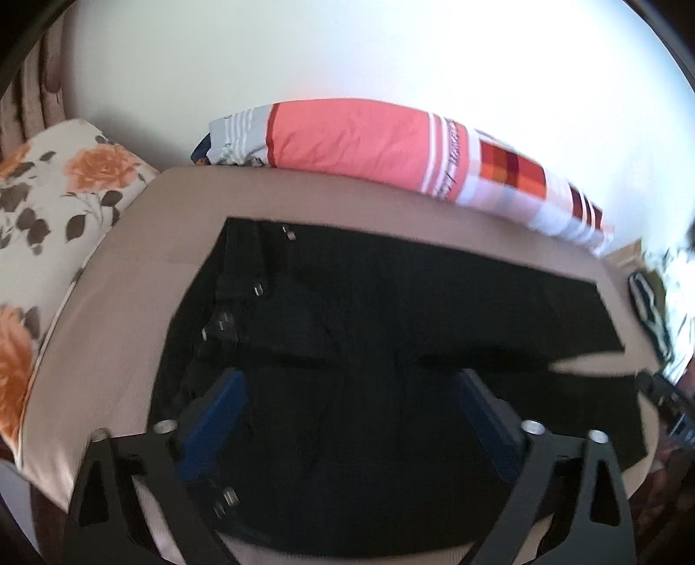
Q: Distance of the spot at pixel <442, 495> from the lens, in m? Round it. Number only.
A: 0.18
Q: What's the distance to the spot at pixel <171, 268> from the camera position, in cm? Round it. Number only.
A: 29
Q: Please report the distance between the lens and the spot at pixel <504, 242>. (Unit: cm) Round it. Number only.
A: 44
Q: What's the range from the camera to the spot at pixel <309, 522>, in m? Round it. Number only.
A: 0.15
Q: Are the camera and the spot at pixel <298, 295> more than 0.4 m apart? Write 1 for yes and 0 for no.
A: 0
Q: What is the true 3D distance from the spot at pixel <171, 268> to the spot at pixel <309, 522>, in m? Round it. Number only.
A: 0.32
